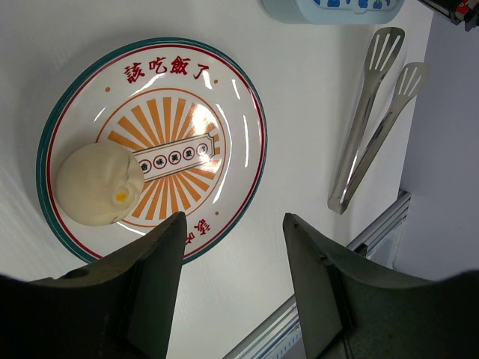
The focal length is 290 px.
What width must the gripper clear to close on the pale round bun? About 5.7 centimetres across.
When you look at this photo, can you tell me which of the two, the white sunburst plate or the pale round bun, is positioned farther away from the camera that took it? The white sunburst plate is farther.
